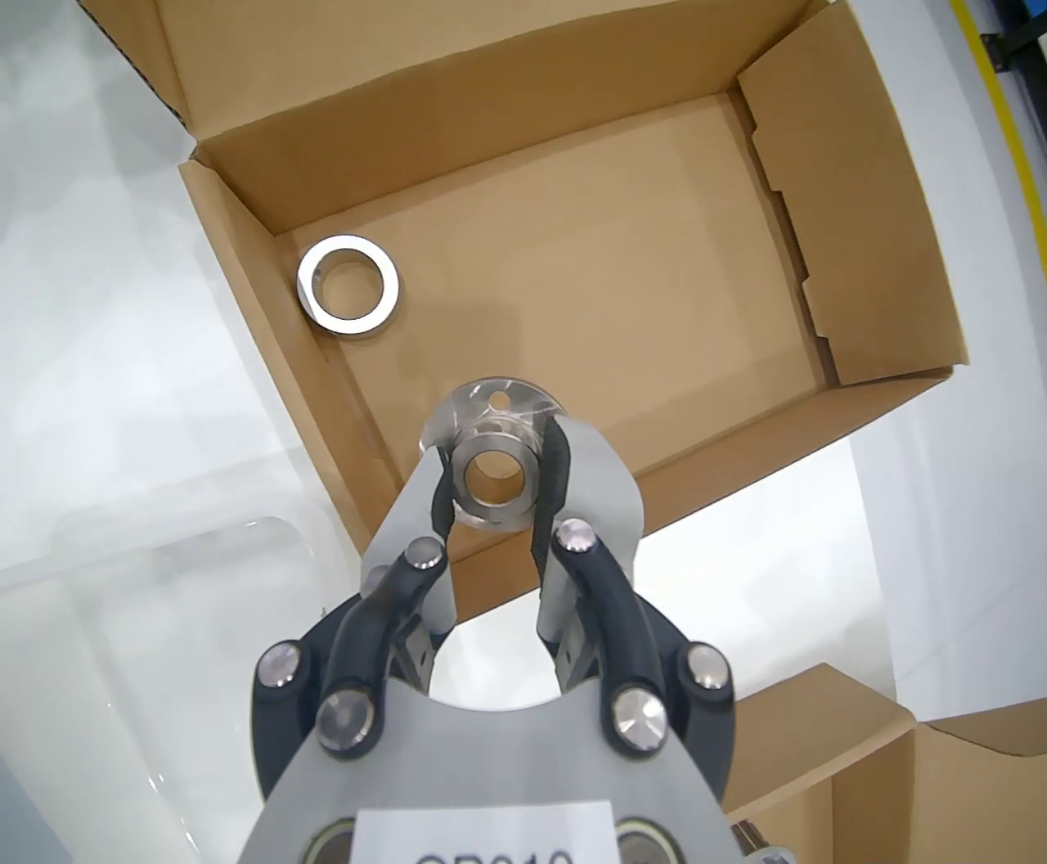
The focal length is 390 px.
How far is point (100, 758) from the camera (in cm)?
21.0
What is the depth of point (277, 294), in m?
0.18
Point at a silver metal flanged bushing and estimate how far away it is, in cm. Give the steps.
Pixel: (311, 268)
Opposite edges: (297, 285), (399, 285)
Apparent span = 399 − 297 = 102 px
Actual span ≈ 5.2 cm
Depth = focal length × actual span ÷ apparent span = 390 × 5.2 ÷ 102 = 19.9 cm
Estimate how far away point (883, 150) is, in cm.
17.4
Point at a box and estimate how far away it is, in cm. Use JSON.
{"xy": [671, 217], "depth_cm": 23.7}
